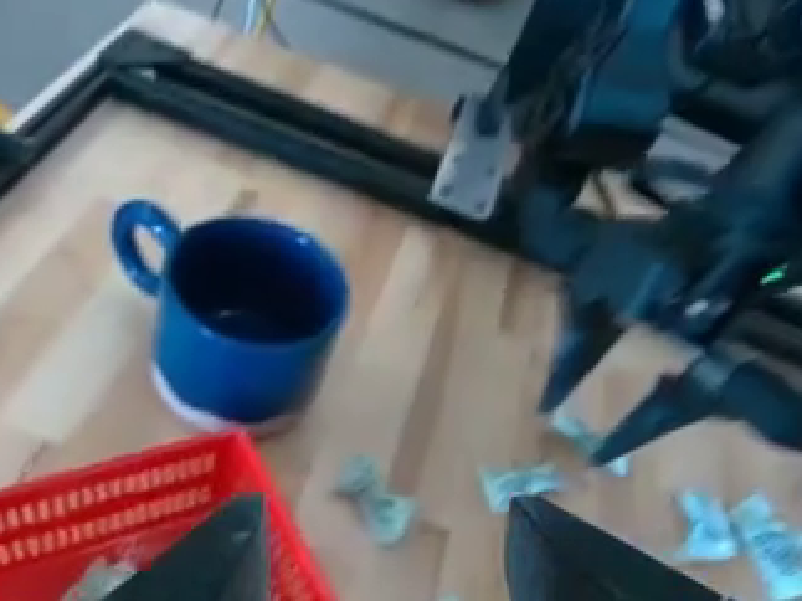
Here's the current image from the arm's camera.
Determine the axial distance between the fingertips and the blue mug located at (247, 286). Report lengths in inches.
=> 15.6
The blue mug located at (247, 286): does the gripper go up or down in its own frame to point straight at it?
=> down
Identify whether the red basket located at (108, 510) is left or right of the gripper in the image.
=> left
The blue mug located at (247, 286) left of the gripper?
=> Yes.
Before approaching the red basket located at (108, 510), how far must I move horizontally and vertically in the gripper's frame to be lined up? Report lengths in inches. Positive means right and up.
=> [-4.6, -5.4]
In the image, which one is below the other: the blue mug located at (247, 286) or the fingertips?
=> The fingertips.
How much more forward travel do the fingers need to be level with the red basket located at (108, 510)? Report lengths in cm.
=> 26.0
